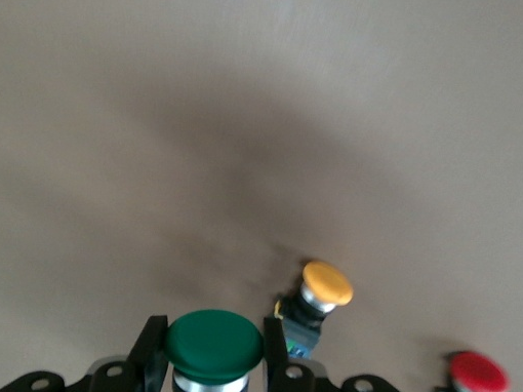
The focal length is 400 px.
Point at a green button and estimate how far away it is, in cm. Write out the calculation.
Location: (214, 347)
Opposite edges: (213, 310), (213, 384)
Size in pixels = 384 − 310 = 74 px
Real size ≈ 2.9 cm
Distance = focal length × real size / size in pixels = 400 × 2.9 / 74 = 15.7 cm
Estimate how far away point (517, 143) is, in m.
0.265
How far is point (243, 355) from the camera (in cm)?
14.4
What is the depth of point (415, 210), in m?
0.285
